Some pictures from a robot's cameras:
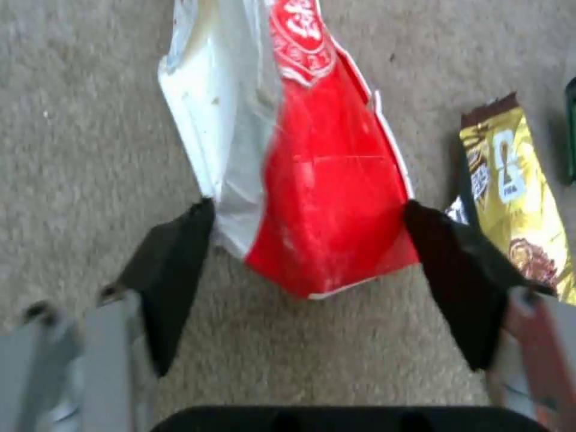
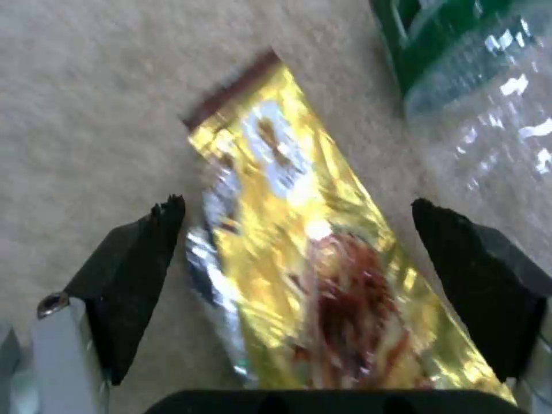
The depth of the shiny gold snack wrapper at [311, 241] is 10.4cm.
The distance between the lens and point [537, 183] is 14.5cm.
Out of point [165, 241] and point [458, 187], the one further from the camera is point [458, 187].
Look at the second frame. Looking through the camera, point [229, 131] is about 11.2cm away.
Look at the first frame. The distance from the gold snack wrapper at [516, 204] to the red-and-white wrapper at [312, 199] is 13.6cm.
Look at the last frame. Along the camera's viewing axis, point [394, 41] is 13.0cm out.
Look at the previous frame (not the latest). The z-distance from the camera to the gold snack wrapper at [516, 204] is 16.8cm.
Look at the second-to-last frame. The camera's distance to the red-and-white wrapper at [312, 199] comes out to 11.1cm.
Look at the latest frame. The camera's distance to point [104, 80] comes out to 13.5cm.
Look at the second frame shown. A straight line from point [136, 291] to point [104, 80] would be 9.2cm long.
